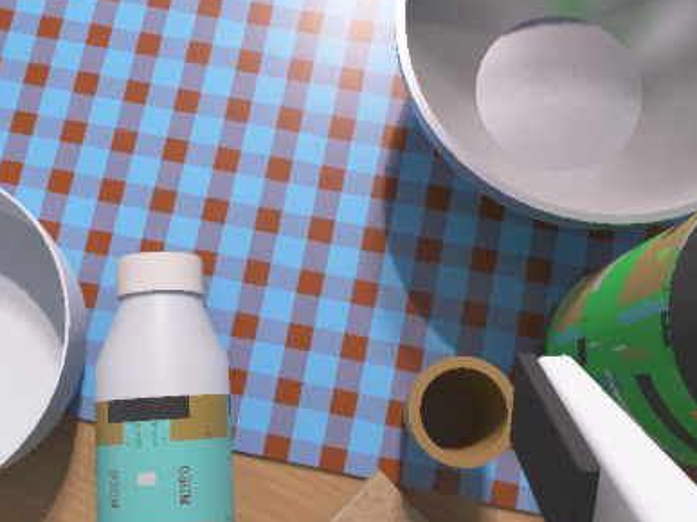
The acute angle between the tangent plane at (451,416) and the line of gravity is 90 degrees.
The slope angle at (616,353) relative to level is 90 degrees.
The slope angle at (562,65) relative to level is 0 degrees.
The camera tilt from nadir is 11 degrees.
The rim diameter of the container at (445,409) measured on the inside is 1.0 inches.
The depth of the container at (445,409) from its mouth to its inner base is 1.8 inches.
